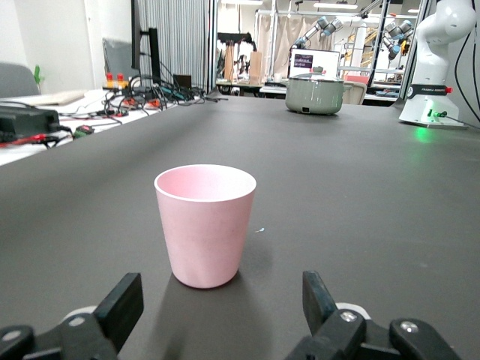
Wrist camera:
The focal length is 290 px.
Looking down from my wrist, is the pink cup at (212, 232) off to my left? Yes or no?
yes

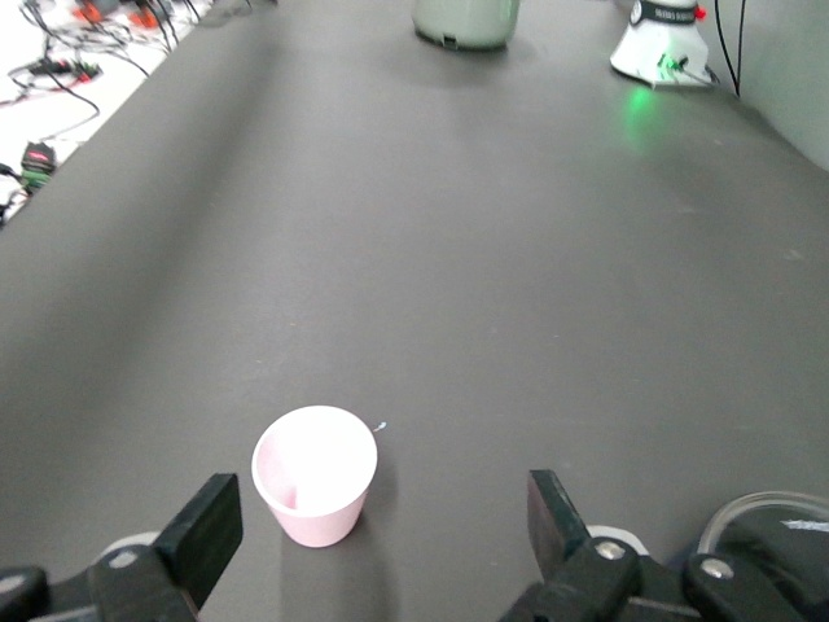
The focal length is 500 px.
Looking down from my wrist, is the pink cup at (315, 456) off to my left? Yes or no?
yes

